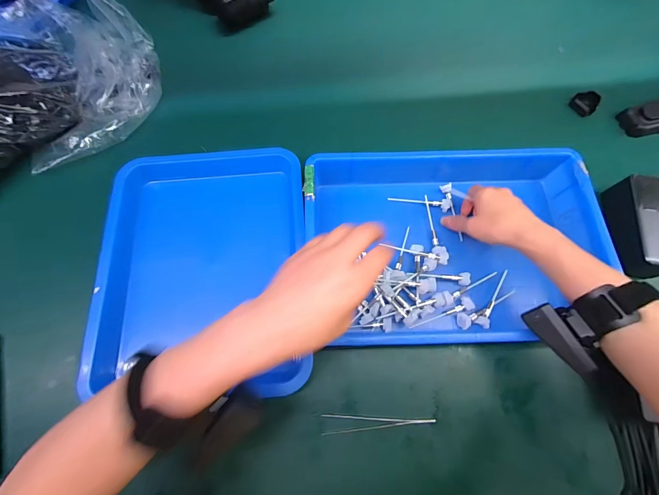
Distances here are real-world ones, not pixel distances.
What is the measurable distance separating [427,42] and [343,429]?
0.710m

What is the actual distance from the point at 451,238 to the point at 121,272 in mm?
437

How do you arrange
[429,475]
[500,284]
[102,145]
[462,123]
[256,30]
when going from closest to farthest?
1. [429,475]
2. [500,284]
3. [102,145]
4. [256,30]
5. [462,123]

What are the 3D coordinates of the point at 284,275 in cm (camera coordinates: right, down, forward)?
(-3.5, 2.2, 23.7)

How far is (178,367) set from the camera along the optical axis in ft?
0.696

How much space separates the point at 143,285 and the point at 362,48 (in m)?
0.603

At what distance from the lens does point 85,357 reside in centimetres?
32.8

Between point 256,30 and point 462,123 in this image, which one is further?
point 462,123

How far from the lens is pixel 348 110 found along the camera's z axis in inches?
26.52

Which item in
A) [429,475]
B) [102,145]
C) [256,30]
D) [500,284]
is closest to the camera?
[429,475]

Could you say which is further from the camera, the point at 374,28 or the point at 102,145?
the point at 374,28

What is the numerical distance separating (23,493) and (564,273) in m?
0.450

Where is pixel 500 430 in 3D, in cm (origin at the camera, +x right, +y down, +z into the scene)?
(19.6, 21.0, 34.6)

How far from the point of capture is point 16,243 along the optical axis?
1.775 feet

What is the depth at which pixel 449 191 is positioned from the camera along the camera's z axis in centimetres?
43.3

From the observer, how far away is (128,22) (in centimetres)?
46.9

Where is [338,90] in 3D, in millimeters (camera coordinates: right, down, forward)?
(19, -337, 652)

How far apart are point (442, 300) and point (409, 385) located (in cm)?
11.0

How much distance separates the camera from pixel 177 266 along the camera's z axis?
0.458 m

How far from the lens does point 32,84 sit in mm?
429

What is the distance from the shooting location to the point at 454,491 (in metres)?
0.325

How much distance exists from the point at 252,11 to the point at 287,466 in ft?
2.313

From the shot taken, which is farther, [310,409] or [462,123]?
[462,123]
